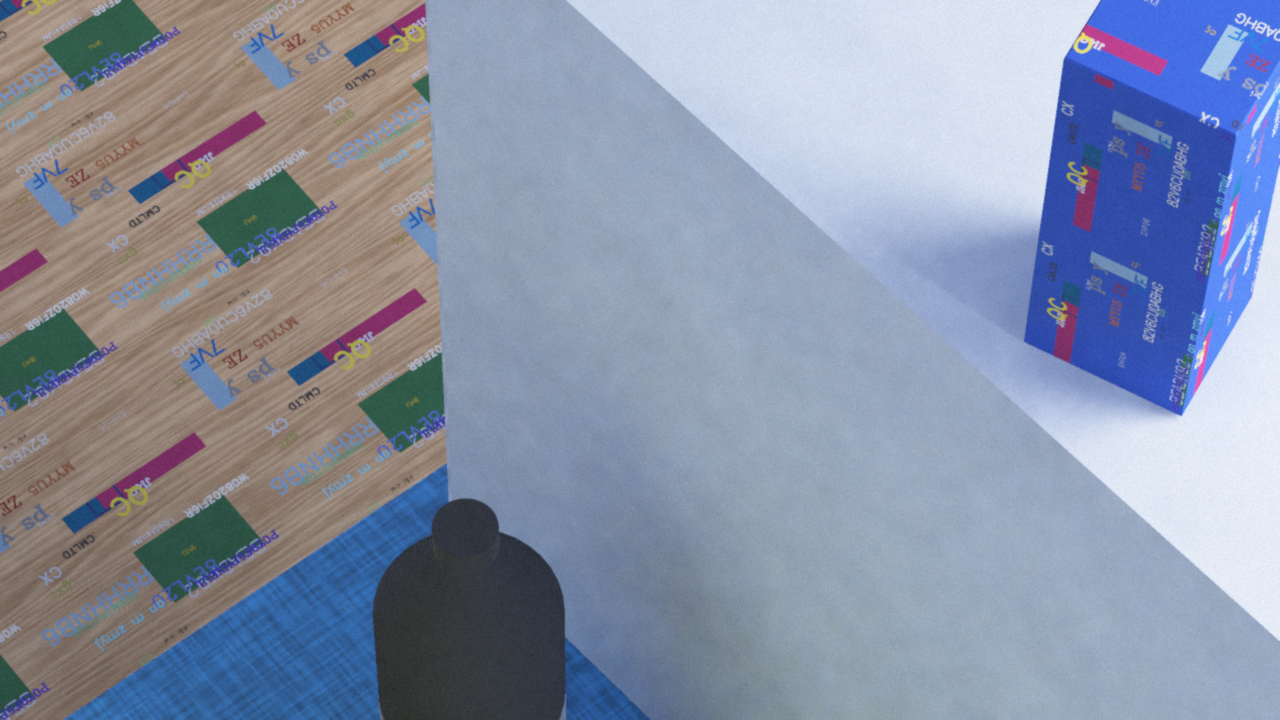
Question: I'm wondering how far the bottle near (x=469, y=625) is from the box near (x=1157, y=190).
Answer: 1.7 feet.

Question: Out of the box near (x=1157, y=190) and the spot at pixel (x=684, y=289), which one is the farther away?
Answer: The spot at pixel (x=684, y=289).

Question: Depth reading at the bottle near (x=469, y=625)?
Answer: 7.6 feet.

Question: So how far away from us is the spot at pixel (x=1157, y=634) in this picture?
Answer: 6.7 feet.

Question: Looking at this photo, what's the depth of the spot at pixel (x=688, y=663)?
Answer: 8.2 feet.

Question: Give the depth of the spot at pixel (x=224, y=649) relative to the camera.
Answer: 8.5 feet.

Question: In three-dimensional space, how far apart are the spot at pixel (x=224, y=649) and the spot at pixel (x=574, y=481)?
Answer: 0.8 feet.

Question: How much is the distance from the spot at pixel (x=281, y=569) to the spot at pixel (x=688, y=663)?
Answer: 3.3 feet.

